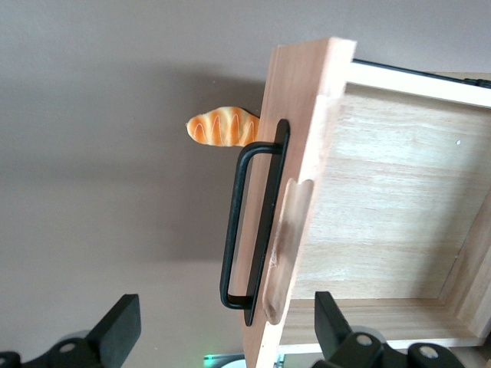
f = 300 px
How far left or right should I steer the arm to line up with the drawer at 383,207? right by 173 mm
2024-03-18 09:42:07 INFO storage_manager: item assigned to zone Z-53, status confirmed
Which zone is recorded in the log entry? The log entry records zone Z-53.
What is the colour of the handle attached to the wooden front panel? Black.
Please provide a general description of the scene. A light wooden drawer-like unit with a black handle on its front stands against a plain grey surface, and its interior appears empty. An orange and cream item resembling a bread roll is partly visible behind the front panel. Two dark gripper fingers extend into view along the lower edge.
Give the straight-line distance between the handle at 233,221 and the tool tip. approximately 97 mm
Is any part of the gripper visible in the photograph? Yes, it is.
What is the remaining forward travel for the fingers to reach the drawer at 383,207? approximately 185 mm
